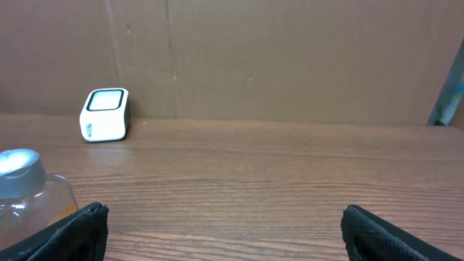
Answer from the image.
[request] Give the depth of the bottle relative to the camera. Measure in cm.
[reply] approximately 17.5 cm
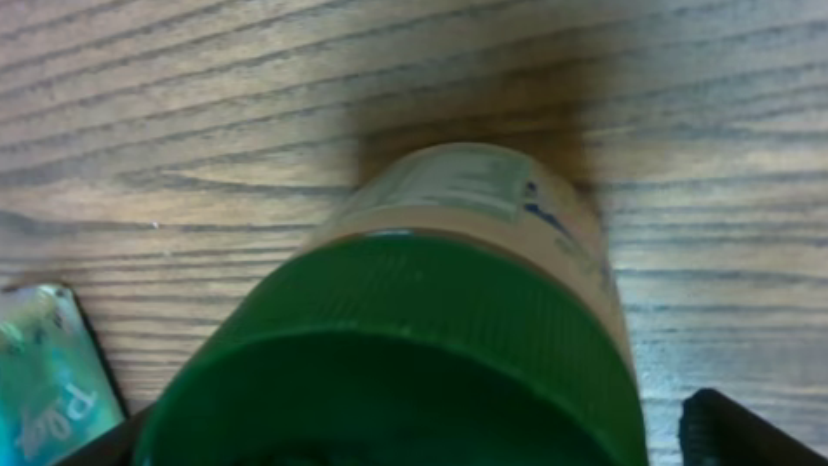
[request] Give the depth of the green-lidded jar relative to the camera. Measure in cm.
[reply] approximately 5.8 cm
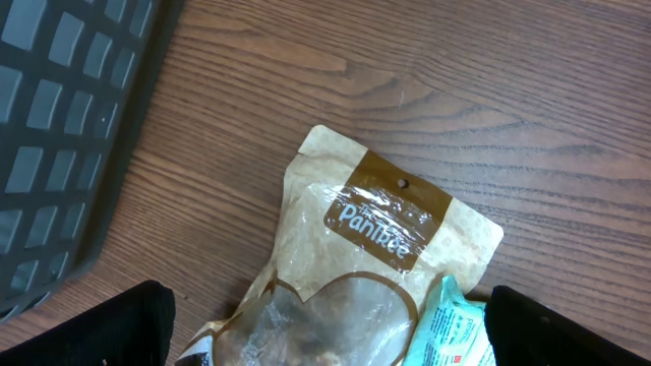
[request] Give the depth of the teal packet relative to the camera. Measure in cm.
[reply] approximately 20.5 cm
